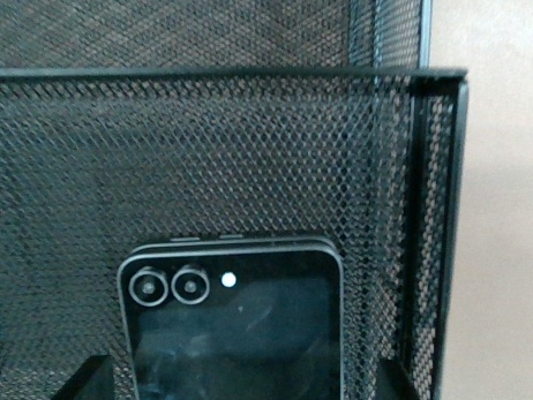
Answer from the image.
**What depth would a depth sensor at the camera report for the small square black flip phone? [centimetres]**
14.9 cm

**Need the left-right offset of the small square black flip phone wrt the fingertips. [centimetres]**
0.5 cm left

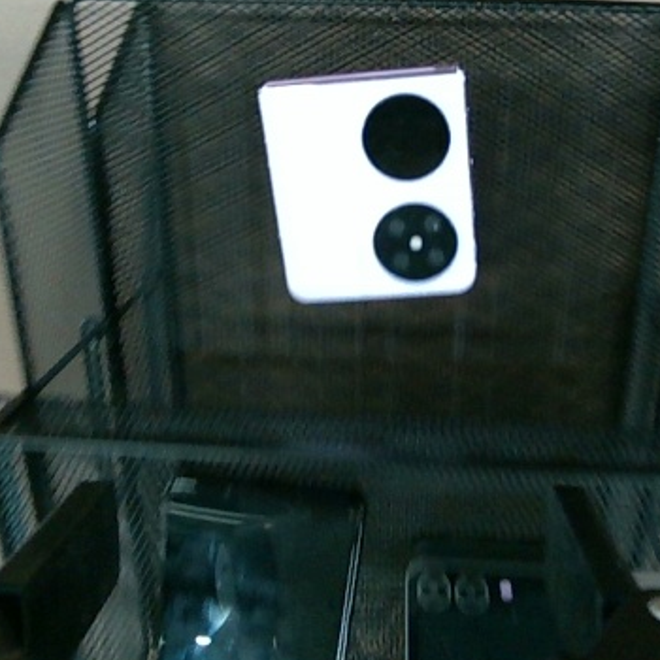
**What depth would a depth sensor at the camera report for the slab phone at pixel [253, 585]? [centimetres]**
26.2 cm

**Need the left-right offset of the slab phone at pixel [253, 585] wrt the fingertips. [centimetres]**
3.7 cm left

